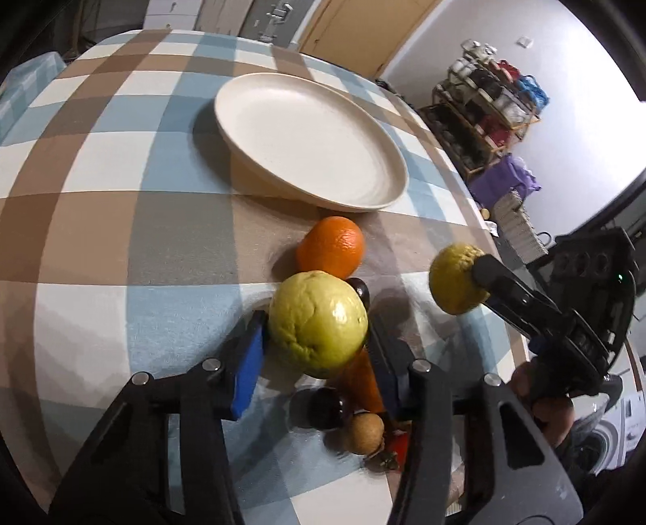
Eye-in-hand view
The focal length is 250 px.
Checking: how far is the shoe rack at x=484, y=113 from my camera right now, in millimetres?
The range from the camera to the shoe rack at x=484, y=113 is 1158 millimetres.
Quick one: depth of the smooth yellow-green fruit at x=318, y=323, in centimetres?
From where the picture was taken, the smooth yellow-green fruit at x=318, y=323 is about 9 centimetres away.
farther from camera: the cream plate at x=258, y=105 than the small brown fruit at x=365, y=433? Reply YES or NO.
YES.
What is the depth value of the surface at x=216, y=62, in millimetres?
The surface at x=216, y=62 appears at a camera distance of 242 millimetres.
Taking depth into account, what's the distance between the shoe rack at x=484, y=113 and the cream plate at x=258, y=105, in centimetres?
The distance separating the shoe rack at x=484, y=113 and the cream plate at x=258, y=105 is roughly 168 centimetres.
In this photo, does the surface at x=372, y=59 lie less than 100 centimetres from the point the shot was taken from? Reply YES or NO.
NO.
